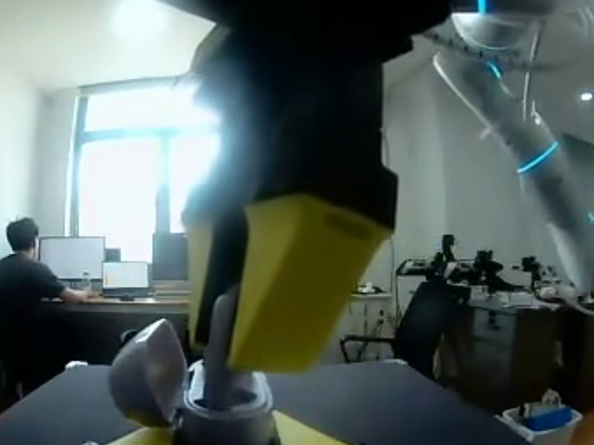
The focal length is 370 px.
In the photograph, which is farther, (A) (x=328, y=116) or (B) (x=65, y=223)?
(B) (x=65, y=223)

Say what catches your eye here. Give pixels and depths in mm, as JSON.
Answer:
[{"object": "raised lid", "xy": [149, 374], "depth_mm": 86}, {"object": "earbud case", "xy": [225, 442], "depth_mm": 79}]

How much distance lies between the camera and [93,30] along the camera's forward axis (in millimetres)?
2075

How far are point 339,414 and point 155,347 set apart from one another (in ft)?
1.426

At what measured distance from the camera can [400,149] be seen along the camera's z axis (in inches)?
125.40

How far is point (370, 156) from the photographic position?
0.074 metres

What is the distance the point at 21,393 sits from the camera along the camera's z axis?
59.49 inches

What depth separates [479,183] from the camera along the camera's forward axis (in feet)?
9.234

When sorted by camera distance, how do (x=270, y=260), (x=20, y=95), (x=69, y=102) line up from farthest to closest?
(x=69, y=102) > (x=20, y=95) > (x=270, y=260)

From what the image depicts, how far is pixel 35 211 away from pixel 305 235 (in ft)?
10.879

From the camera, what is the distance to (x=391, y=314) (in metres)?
2.359

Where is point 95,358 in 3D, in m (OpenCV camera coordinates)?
(-1.199, 0.804, 1.867)

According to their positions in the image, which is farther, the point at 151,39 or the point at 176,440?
the point at 151,39

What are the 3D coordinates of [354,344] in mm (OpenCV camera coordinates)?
(356, 697, 2065)

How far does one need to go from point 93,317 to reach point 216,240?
2.201 meters

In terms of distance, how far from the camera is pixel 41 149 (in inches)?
104.65

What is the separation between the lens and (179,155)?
289.7 cm

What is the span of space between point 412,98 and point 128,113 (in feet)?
8.161
